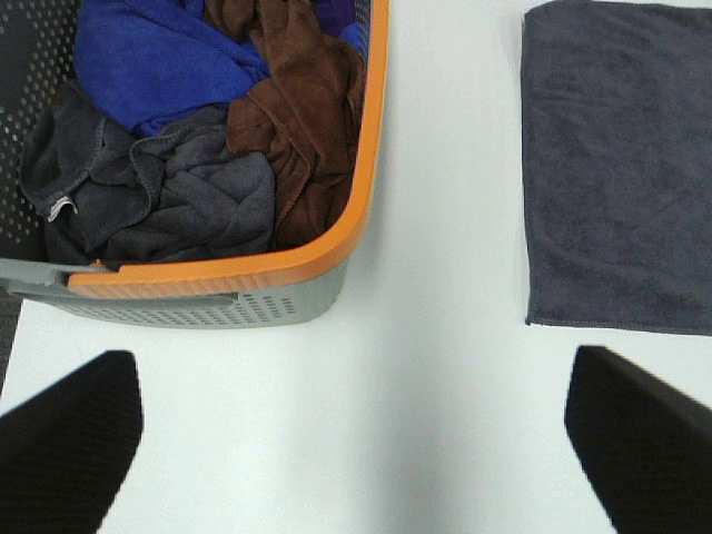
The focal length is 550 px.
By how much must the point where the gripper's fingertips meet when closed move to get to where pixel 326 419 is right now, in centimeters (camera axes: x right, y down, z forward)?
(-2.1, 10.3, 29.6)

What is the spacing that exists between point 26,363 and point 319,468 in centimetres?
24.1

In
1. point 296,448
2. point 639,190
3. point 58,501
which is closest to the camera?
point 58,501

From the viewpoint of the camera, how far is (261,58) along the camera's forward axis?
46.1cm

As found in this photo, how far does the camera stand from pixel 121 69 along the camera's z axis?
1.428ft

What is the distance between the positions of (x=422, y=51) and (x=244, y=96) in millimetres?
191

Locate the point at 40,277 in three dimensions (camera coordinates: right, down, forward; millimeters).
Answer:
(-143, 16, 252)

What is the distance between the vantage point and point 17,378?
16.69 inches

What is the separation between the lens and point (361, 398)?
0.423 meters

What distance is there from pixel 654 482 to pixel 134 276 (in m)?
0.221

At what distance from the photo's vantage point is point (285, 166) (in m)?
0.413

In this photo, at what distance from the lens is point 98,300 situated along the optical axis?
0.312 metres

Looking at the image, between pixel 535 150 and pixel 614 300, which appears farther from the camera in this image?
pixel 535 150

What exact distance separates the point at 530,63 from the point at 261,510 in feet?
1.481

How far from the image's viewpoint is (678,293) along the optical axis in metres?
0.449

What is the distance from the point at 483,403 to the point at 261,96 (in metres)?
0.293

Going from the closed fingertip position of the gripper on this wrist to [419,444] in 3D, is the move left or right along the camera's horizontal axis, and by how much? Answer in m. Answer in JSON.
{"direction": "right", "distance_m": 0.049}

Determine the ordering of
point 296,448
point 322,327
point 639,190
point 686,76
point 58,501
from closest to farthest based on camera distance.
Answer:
point 58,501 < point 296,448 < point 322,327 < point 639,190 < point 686,76

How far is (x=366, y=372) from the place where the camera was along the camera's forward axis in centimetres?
43.0

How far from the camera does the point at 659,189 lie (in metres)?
0.488

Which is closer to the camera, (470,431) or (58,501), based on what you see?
(58,501)

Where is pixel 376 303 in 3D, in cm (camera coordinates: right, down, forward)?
(1.9, 5.0, 44.9)

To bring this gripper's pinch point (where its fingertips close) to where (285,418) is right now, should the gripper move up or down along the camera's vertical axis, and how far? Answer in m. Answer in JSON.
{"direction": "down", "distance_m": 0.102}

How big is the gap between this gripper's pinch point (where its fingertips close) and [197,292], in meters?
0.166

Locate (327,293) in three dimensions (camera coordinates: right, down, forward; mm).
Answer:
(-18, 35, 383)

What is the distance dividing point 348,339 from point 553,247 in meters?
0.189
